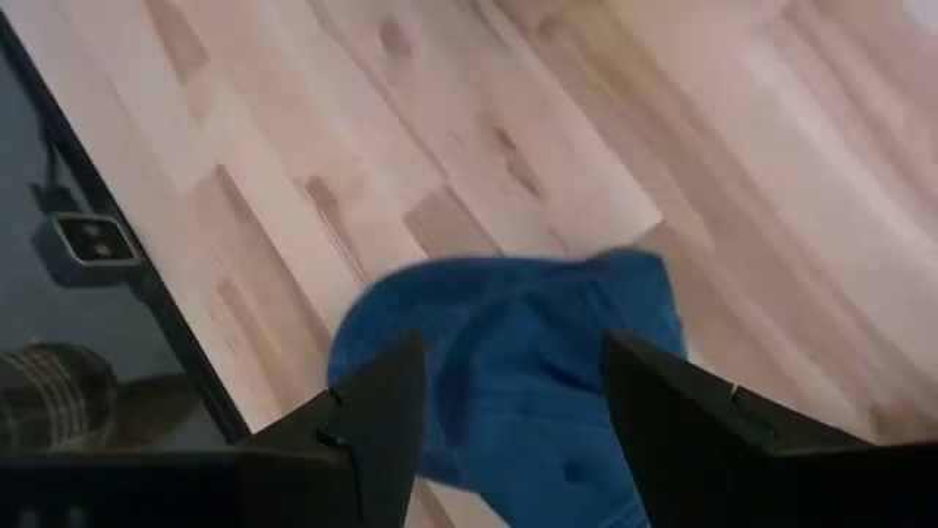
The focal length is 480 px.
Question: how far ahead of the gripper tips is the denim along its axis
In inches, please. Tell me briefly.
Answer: It's 5.1 inches.

